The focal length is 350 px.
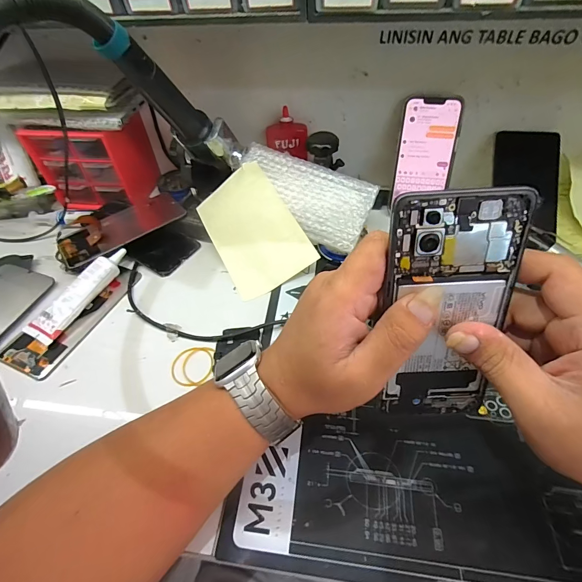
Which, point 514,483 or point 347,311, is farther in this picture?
point 514,483

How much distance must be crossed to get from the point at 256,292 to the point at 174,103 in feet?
0.719

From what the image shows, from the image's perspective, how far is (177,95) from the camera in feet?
1.199

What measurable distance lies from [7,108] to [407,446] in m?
0.587

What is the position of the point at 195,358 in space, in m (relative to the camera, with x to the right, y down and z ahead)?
(-0.100, 0.070, 0.369)

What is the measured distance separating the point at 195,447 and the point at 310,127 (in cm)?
43.6

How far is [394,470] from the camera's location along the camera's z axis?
28.8 cm

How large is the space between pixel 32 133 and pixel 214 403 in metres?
0.463

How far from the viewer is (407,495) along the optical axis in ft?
0.908

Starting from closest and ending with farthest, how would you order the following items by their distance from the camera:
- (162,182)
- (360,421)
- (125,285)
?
(360,421), (125,285), (162,182)

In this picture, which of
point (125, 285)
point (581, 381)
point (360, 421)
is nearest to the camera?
point (581, 381)

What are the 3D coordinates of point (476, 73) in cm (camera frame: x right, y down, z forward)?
(22.2, -26.1, 42.2)

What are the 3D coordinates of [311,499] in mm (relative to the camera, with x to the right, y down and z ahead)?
(16, 164, 278)

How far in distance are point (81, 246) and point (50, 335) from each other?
0.125 metres

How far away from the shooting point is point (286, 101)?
1.583 feet

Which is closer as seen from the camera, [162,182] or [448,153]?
[448,153]

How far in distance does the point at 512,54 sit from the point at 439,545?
50.0 centimetres

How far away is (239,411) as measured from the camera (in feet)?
0.795

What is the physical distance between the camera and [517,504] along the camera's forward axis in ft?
0.883

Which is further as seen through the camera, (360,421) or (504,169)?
(504,169)

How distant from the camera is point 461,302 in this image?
21.3 cm

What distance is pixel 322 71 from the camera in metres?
0.454

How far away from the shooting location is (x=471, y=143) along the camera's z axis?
0.480 meters
